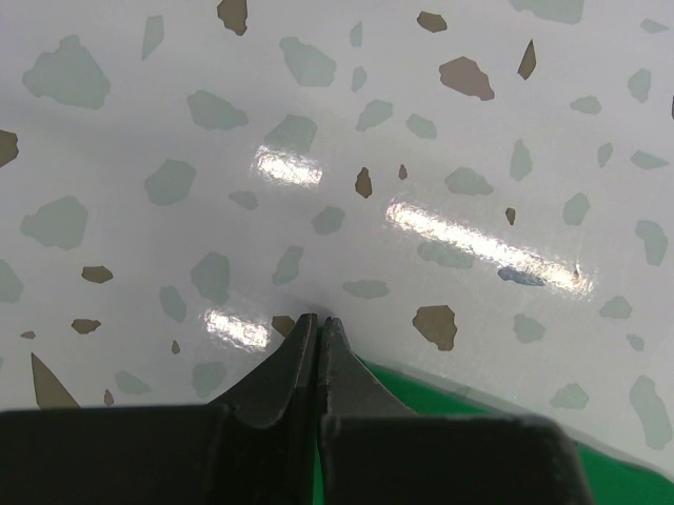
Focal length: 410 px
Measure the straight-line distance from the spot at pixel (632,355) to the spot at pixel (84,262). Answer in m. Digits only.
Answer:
0.208
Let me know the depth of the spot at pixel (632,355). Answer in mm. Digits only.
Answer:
155
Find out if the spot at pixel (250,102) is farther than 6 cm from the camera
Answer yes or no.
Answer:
yes
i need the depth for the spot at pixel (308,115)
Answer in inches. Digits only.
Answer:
5.6
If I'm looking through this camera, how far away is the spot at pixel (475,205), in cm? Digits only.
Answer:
14.7
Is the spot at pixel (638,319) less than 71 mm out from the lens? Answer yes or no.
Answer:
no
